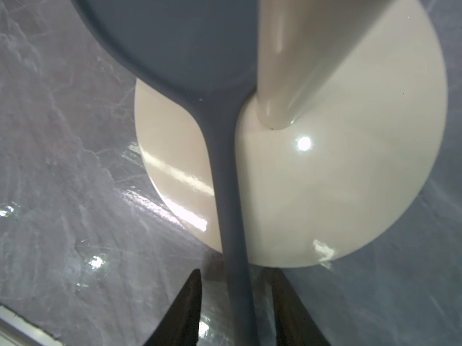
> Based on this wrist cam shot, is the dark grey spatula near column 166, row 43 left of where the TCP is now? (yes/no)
yes
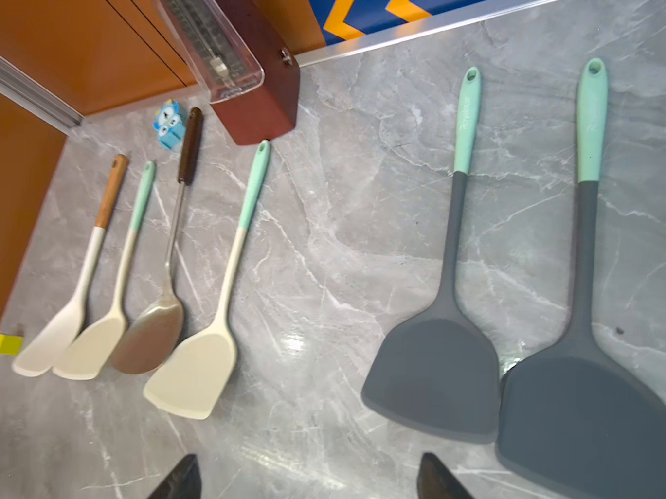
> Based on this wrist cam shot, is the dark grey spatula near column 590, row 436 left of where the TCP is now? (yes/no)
no
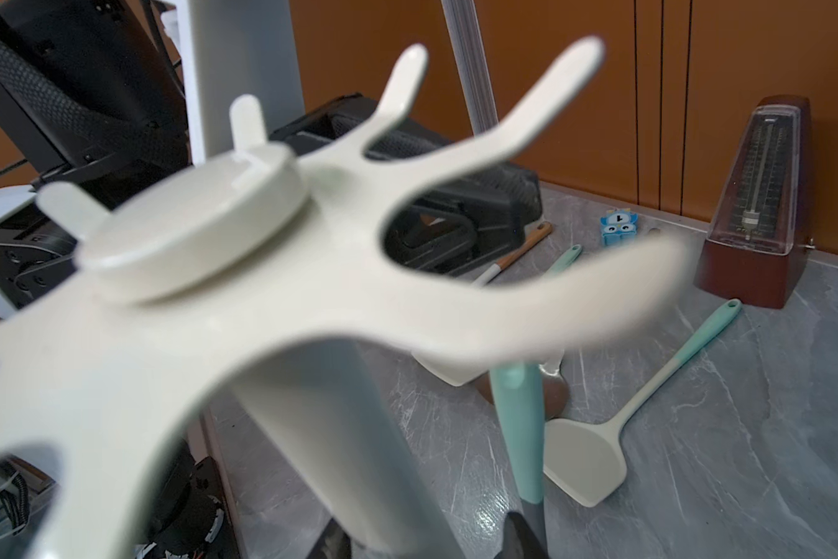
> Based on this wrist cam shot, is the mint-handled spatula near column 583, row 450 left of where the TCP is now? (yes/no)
no
